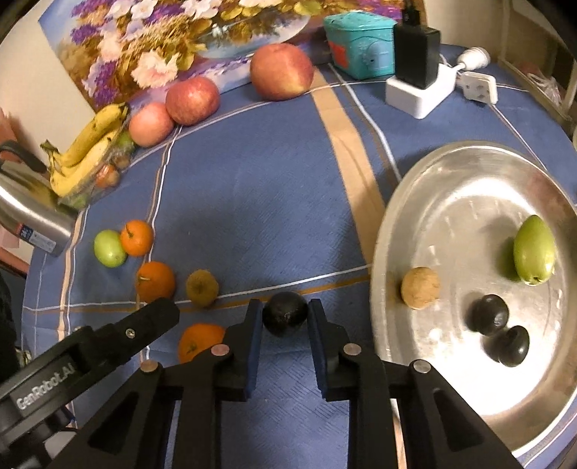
Q: Can you measure the spot at column 115, row 126 to the silver plate at column 453, row 183 (inches)? No need to be exact.
A: Measured point to point, the spot at column 115, row 126 and the silver plate at column 453, row 183 are 18 inches apart.
Q: I'd like to know which is nearer the camera: the silver plate at column 453, row 183 or the tan round fruit at column 420, row 288.
A: Comparing the silver plate at column 453, row 183 with the tan round fruit at column 420, row 288, the nearer to the camera is the tan round fruit.
Q: depth from camera for the dark round fruit at column 284, row 318
(in inches) No need to be exact.
A: The dark round fruit at column 284, row 318 appears at a camera distance of 4 inches.
Q: Of the spot at column 226, row 423 and the spot at column 126, row 203, which lies nearer to the camera?
A: Checking the spot at column 226, row 423 against the spot at column 126, row 203, the one with less depth is the spot at column 226, row 423.
Q: How far does the camera sit from the spot at column 291, row 59 (inches)? No need to be exact.
A: The image puts the spot at column 291, row 59 at a depth of 8 inches.
Q: If you measured from the camera, how much farther would the spot at column 115, row 126 be than the spot at column 440, row 238 (inches)? No need to be exact.
A: The distance from the camera to the spot at column 115, row 126 exceeds that to the spot at column 440, row 238 by 5 inches.
